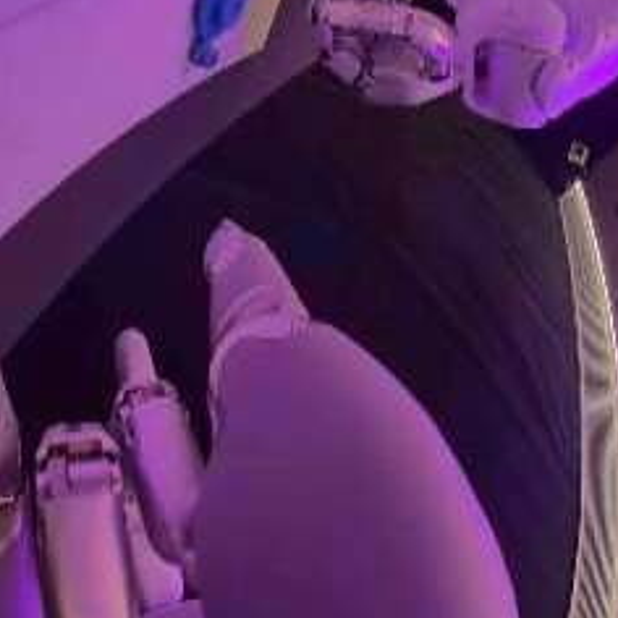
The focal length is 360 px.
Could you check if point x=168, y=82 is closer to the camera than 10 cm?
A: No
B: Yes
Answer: A
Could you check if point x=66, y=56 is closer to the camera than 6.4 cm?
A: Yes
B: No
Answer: B
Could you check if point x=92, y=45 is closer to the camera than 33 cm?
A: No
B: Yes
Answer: B
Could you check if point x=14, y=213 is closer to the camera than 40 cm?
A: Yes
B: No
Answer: A
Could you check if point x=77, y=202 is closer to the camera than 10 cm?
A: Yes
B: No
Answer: B
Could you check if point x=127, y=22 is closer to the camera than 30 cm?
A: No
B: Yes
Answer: B
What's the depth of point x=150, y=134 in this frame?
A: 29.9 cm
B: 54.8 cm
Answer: A
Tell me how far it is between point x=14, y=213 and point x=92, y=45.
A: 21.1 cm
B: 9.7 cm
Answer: B
